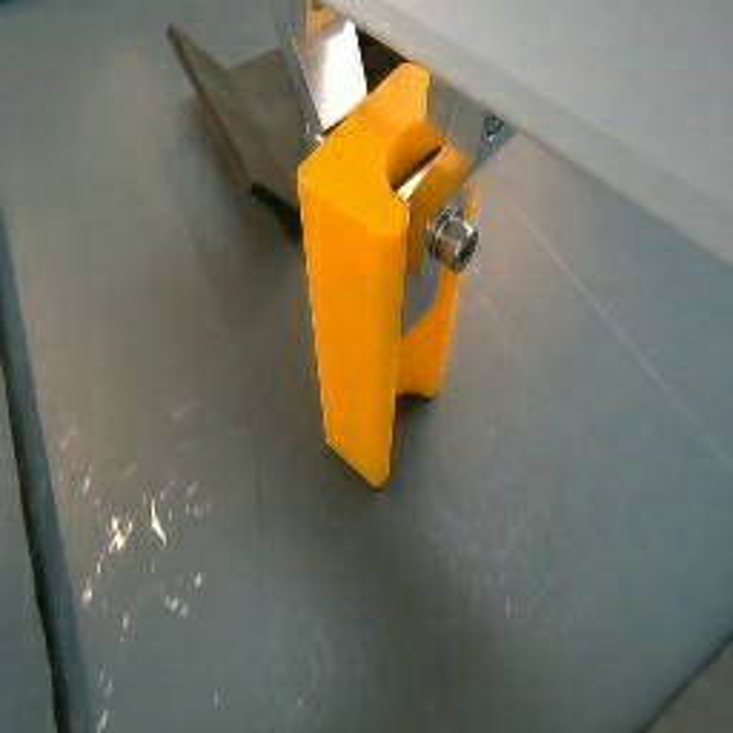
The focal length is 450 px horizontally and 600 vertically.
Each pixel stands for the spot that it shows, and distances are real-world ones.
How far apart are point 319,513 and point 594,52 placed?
0.15 m

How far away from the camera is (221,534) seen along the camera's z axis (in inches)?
6.83

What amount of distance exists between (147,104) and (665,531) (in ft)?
1.08

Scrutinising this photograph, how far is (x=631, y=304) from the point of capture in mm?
214

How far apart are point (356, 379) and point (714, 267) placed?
20.0cm

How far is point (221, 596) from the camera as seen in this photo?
6.46 inches

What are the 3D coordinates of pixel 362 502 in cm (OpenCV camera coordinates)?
(0.2, 4.1, 17.8)

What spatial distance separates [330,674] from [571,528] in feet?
0.33

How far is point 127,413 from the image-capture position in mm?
195

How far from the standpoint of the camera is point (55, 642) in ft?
0.52

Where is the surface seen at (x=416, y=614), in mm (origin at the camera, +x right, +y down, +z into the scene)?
(21, 67, 161)

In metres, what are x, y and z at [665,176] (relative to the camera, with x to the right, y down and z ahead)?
(0.043, -0.020, 0.061)

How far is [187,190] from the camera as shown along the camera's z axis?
252 mm

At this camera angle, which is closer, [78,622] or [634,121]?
[634,121]

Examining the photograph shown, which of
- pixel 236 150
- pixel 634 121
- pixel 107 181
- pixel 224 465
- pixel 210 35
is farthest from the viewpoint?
pixel 210 35

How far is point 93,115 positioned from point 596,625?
34.0 cm

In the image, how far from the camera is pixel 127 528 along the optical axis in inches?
6.88

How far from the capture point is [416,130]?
0.383 feet

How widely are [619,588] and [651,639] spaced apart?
1.5 cm

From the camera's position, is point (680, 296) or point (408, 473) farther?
point (680, 296)

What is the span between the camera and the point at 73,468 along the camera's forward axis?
185mm

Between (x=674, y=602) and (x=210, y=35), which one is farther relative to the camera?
(x=210, y=35)

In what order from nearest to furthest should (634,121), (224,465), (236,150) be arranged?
(634,121) → (224,465) → (236,150)
